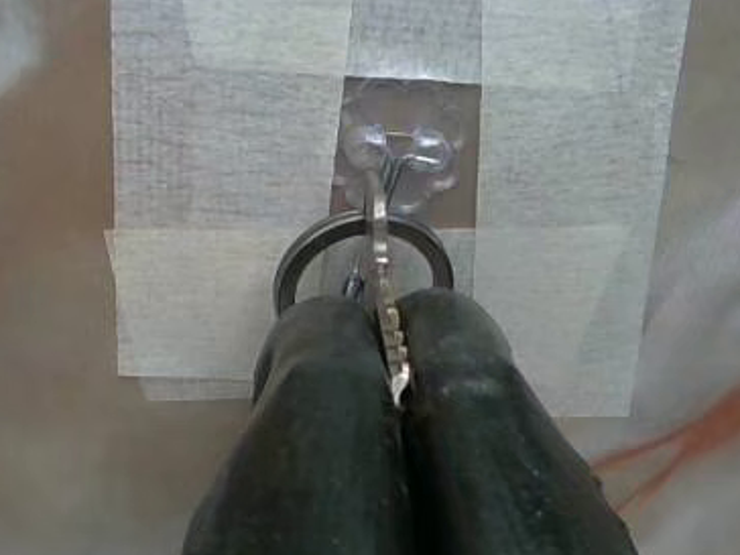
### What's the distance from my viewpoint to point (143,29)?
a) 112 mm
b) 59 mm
a)

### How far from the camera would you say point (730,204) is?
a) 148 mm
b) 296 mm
a)

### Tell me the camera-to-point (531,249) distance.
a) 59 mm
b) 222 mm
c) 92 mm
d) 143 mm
d)

